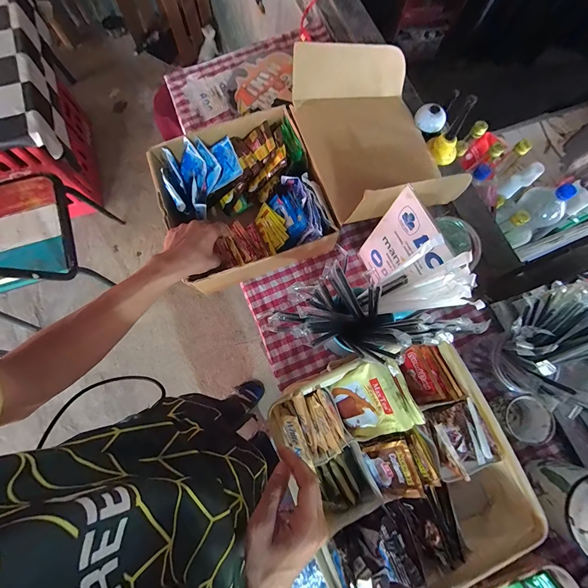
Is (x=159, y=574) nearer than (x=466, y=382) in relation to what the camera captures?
Yes

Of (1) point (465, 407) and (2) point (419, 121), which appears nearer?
(1) point (465, 407)

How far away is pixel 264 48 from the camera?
696mm

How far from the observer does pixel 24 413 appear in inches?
12.92

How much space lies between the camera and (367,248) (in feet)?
1.712

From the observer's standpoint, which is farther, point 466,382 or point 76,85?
point 76,85

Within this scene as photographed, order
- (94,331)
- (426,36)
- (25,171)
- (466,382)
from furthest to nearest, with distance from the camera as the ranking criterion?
(426,36) > (25,171) > (466,382) > (94,331)

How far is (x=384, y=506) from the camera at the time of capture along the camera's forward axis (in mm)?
396

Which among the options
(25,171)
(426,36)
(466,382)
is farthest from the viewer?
(426,36)

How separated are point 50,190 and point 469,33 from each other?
2555mm

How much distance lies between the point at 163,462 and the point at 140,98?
7.040ft

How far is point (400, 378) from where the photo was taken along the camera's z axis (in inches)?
15.99

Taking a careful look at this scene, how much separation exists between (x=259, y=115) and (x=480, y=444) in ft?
2.105

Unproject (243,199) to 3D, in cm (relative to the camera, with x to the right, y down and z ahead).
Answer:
(-10.0, -18.6, 58.0)

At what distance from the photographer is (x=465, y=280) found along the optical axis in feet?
0.968

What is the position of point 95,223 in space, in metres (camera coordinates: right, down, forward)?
(-1.018, -0.364, 1.514)

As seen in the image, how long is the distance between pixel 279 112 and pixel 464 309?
501 millimetres

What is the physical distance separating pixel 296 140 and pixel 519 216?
0.479 meters

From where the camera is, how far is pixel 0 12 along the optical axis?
1117 mm

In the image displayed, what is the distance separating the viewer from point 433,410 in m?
0.442

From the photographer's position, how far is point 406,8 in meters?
1.859

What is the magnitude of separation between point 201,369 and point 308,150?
1128 millimetres

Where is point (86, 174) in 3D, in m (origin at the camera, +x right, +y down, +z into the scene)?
(-1.024, -0.590, 1.457)
